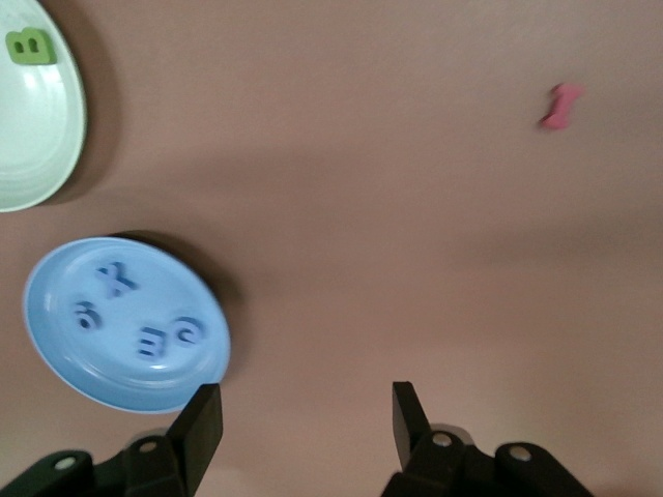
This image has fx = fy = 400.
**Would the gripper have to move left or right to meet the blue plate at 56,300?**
left

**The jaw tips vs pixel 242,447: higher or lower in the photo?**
higher

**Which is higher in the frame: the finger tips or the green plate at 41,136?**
the green plate at 41,136

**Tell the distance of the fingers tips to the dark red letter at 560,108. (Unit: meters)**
0.28

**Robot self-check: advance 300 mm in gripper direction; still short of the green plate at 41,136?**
no

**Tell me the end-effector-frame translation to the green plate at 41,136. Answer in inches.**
left 9, up 5, forward 7

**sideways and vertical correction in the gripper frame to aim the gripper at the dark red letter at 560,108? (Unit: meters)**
right 0.18, up 0.15

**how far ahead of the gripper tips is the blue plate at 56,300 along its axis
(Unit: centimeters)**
21

